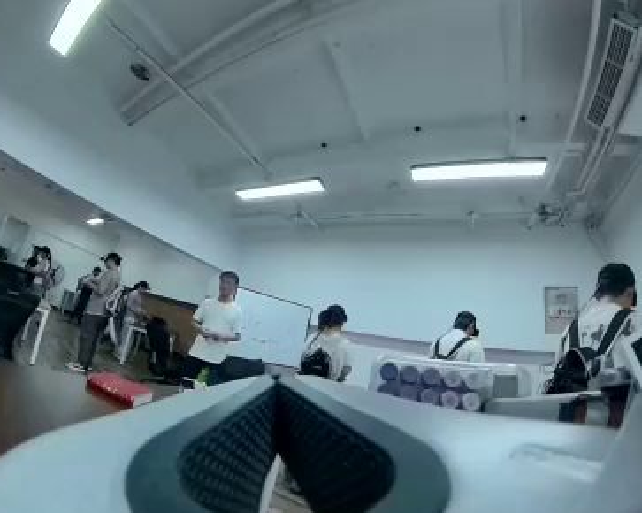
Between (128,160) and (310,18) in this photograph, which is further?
(128,160)

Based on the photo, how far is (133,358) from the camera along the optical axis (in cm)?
401.5

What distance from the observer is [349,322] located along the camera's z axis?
12.178 ft

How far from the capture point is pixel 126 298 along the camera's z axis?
3.861 metres

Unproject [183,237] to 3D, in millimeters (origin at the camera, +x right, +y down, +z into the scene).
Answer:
(-2159, -292, 3814)

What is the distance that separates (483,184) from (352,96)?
6.320 ft

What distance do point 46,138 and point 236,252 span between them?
11.788 feet

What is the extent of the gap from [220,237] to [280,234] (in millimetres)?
1109

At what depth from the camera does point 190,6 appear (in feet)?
5.271

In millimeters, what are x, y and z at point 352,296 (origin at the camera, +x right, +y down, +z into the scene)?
(458, 565, 3826)

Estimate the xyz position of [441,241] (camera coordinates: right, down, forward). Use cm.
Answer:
(166.0, -19.9, 363.5)

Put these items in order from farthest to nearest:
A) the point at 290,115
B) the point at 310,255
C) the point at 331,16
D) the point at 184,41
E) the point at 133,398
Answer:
the point at 310,255
the point at 290,115
the point at 184,41
the point at 331,16
the point at 133,398

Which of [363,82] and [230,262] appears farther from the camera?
[230,262]

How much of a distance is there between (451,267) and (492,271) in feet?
1.714

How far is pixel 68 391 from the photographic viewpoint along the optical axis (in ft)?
2.261

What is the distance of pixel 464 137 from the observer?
258.6 cm

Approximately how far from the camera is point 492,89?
6.715 feet

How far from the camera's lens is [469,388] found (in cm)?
24.4

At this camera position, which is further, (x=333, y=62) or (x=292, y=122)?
(x=292, y=122)

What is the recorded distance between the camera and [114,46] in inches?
73.17

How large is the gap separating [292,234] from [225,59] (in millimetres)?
2957

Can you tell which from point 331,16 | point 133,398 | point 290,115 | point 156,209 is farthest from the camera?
point 156,209

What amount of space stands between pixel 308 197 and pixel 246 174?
0.990 m
